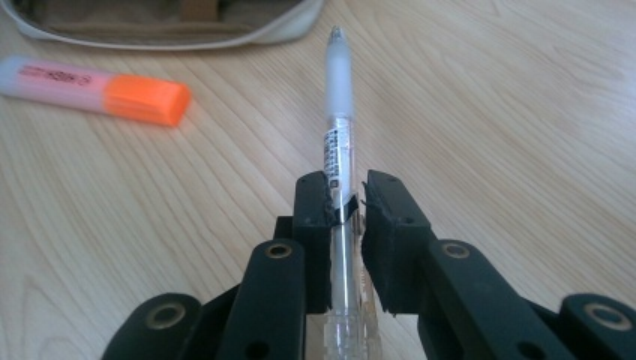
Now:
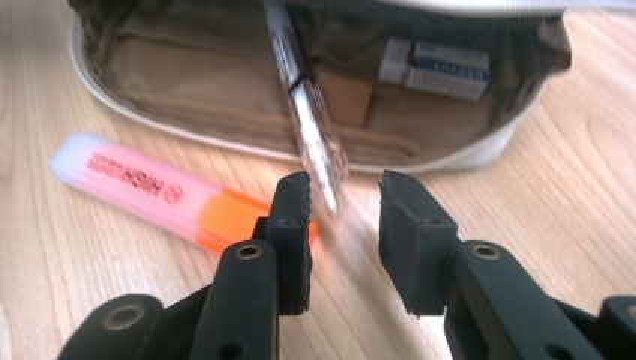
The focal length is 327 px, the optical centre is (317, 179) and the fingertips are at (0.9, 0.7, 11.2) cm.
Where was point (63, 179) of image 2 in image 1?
[2, 87]
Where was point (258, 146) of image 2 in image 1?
[146, 44]
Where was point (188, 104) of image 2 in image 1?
[96, 27]
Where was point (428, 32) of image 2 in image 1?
out of view
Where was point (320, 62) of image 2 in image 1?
out of view
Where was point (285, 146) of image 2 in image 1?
[166, 42]
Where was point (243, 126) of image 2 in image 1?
[137, 35]
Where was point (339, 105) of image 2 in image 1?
[188, 7]
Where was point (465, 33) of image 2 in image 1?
out of view
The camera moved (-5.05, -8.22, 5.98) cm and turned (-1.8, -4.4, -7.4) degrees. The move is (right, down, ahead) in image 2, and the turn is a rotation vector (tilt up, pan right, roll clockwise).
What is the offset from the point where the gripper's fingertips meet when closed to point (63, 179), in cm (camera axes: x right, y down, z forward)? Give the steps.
In image 1: (2, 87)
Lens distortion: small
Corrected for the turn = (2, 87) rotated by (1.8, 4.4, 7.4) degrees = (58, 46)
Shift in y = 46 - 179 = -133 px
Pixels from centre = 46 - 179 = -133 px
Depth = (focal length * move down - pixels from centre * move ahead) / shift = (327 * (-8.22) - (-133) * 5.98) / (-133) = (-2687.94 - (-795.34)) / (-133) = -1892.6 / (-133) = 14.2 cm
Right of the camera = (x - centre x) * depth / focal length = (63 - 317) * 14.2 / 327 = -11.0 cm
Down from the camera = (y - centre y) * depth / focal length = (179 - 179) * 14.2 / 327 = 0.0 cm
From the fingertips = (right, down, depth) - fingertips = (-11.0, 0.0, 14.2) - (0.9, 0.7, 11.2) = (-11.9, -0.7, 3.0) cm
If I closed now, would that point be between the fingertips? no
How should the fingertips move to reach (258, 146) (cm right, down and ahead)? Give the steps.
In image 1: (146, 44)
Lens distortion: small
Corrected for the turn = (146, 44) rotated by (1.8, 4.4, 7.4) degrees = (193, 18)
Shift in y = 18 - 146 = -128 px
Pixels from centre = 18 - 179 = -161 px
Depth = (focal length * move down - pixels from centre * move ahead) / shift = (327 * (-8.22) - (-161) * 5.98) / (-128) = (-2687.94 - (-962.78)) / (-128) = -1725.16 / (-128) = 13.5 cm
Right of the camera = (x - centre x) * depth / focal length = (258 - 317) * 13.5 / 327 = -2.4 cm
Down from the camera = (y - centre y) * depth / focal length = (146 - 179) * 13.5 / 327 = -1.4 cm
From the fingertips = (right, down, depth) - fingertips = (-2.4, -1.4, 13.5) - (0.9, 0.7, 11.2) = (-3.3, -2.1, 2.3) cm
If I closed now, would that point be between the fingertips? no
